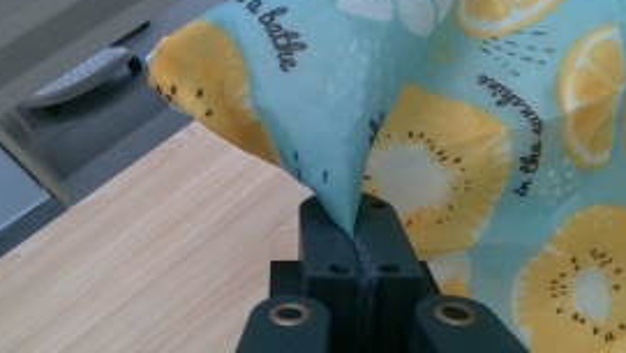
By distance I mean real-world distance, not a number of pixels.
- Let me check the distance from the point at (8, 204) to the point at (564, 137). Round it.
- Just about 1.4 m.
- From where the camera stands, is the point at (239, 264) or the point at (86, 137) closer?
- Should be the point at (239, 264).
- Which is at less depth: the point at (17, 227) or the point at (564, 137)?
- That's the point at (564, 137).
